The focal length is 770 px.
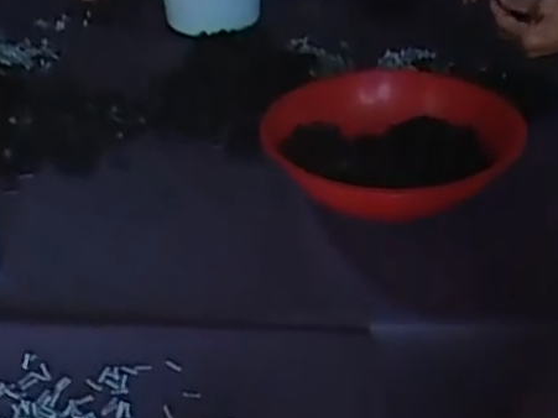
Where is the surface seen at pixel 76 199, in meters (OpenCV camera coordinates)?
(-0.219, -0.010, 0.828)

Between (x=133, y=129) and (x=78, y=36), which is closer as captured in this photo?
(x=133, y=129)

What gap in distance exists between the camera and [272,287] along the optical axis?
0.80 meters

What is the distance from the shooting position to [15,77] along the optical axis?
105.8cm

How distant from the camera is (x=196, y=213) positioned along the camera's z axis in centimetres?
79.4

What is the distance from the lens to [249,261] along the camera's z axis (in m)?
0.79

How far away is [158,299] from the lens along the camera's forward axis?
81.9 centimetres

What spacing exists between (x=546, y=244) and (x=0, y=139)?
611 mm

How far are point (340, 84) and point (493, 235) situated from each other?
0.743 ft

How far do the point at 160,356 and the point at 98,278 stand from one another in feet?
0.81

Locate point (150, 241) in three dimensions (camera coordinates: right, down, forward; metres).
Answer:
(-0.136, 0.035, 0.808)

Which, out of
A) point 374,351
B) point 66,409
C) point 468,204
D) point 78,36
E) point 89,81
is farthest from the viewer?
point 78,36

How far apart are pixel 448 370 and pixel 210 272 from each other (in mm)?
282

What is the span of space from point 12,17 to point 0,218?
22.72 inches

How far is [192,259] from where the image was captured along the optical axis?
2.637 ft

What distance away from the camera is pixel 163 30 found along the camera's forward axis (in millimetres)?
1175

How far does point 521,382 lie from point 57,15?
100.5 centimetres

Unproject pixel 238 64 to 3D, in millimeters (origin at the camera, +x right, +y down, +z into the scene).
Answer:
(-58, -202, 1089)

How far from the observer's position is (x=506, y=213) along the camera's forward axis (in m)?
0.76

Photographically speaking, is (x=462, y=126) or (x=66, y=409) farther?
(x=462, y=126)

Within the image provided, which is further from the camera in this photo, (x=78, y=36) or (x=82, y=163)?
(x=78, y=36)

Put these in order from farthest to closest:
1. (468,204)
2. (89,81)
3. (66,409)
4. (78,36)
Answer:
(78,36), (89,81), (468,204), (66,409)

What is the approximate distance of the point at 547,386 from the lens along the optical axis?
646mm
